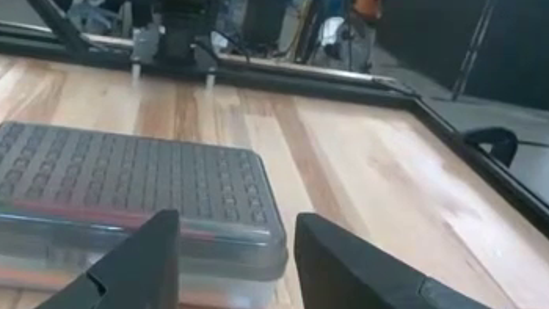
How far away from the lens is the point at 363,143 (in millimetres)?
652

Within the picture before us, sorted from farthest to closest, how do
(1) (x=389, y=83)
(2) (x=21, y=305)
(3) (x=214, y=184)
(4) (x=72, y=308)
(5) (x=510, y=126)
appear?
(5) (x=510, y=126), (1) (x=389, y=83), (3) (x=214, y=184), (2) (x=21, y=305), (4) (x=72, y=308)

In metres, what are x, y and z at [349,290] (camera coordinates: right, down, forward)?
(0.011, 0.021, 0.081)

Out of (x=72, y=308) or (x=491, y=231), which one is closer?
(x=72, y=308)

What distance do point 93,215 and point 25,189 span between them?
0.155 ft

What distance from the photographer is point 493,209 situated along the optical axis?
0.562 metres

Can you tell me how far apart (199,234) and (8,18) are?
657 mm

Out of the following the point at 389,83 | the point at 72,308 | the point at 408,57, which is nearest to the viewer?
the point at 72,308

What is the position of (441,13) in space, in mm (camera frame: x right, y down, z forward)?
(1335, -1155, 4396)

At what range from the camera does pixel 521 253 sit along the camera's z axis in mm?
490

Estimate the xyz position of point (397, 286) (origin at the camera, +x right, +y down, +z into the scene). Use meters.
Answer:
(0.017, 0.018, 0.075)

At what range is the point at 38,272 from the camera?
0.281 m

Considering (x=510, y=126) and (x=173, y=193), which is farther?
(x=510, y=126)

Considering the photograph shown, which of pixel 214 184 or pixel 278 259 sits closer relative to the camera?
pixel 278 259

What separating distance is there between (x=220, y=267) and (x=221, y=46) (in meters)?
0.568

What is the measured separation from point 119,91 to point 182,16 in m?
0.142

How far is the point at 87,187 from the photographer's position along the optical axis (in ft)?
0.994

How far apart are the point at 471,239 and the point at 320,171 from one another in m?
0.153

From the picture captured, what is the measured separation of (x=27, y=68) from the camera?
0.648m

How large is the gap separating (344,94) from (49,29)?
46.4 centimetres

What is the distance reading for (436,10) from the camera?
4450mm

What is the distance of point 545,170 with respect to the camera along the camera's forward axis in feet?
11.118

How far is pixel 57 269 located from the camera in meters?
0.280
